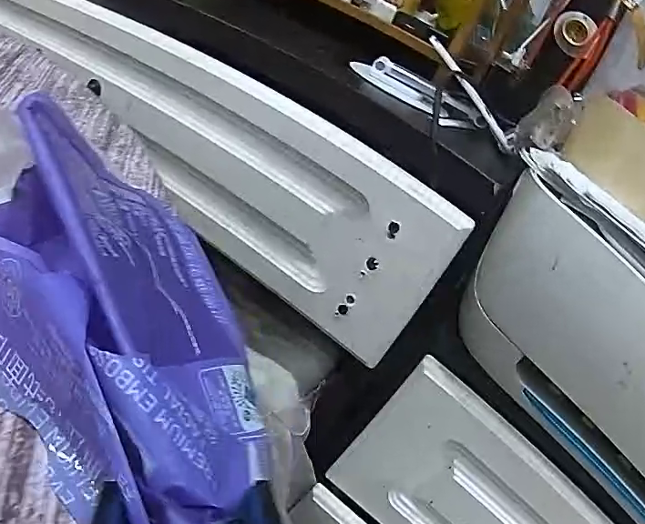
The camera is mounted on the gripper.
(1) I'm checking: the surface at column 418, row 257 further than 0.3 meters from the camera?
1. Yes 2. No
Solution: 1.
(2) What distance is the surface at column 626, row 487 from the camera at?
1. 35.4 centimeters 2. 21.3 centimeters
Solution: 1.
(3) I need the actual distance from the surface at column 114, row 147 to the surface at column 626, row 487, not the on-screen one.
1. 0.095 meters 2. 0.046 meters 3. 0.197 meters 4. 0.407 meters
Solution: 4.
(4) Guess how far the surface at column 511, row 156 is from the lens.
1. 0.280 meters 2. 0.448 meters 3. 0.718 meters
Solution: 2.
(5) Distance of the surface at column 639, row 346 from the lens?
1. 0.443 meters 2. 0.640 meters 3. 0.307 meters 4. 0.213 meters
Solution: 3.
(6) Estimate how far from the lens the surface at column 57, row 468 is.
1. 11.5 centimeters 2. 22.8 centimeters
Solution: 1.
